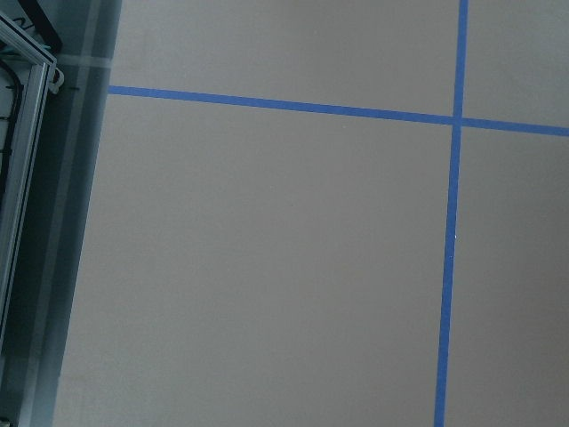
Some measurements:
The image puts the spot at pixel <516, 90> at a depth of 0.460 meters.
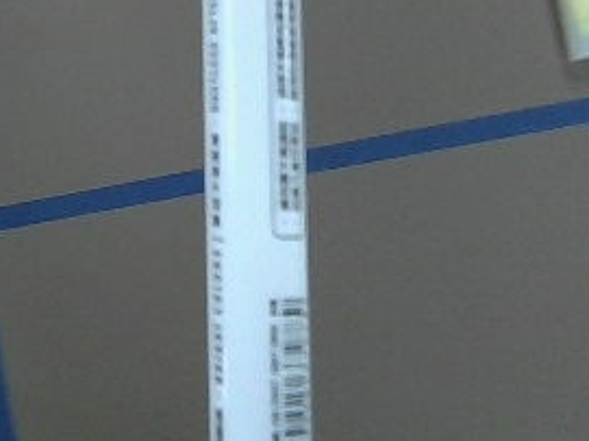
The image puts the spot at pixel <90, 66> at a depth of 0.395 meters.
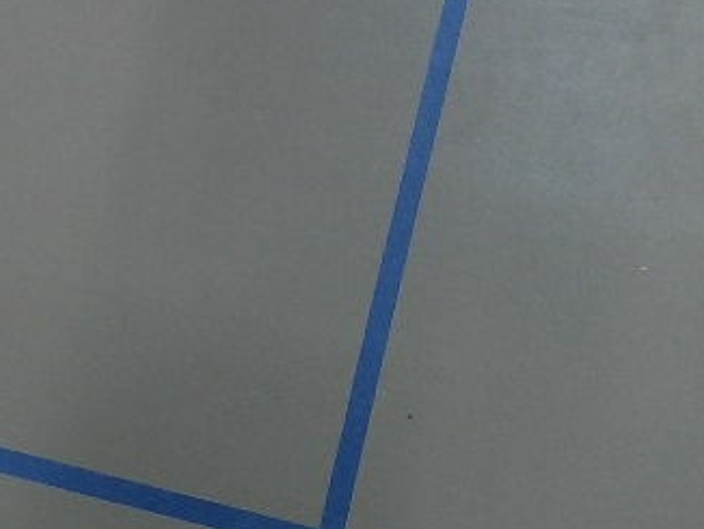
The image puts the spot at pixel <512, 372> at a depth of 0.416 meters.
